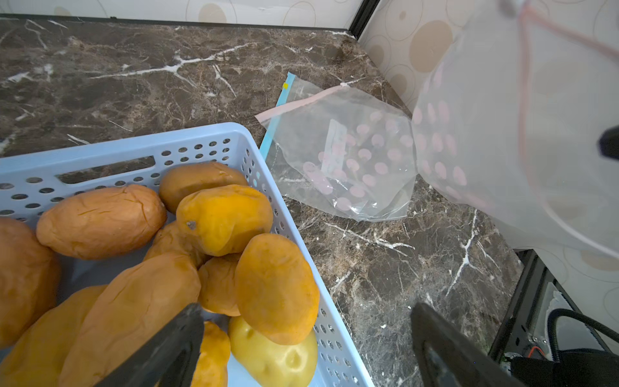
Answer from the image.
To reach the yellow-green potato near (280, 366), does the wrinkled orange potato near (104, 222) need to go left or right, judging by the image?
right
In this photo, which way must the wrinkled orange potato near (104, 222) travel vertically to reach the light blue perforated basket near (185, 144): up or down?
up
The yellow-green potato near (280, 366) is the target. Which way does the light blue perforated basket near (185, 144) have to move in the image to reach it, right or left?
right
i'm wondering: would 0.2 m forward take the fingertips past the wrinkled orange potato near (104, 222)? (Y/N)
Y
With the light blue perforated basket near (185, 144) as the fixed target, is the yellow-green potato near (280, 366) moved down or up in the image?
up
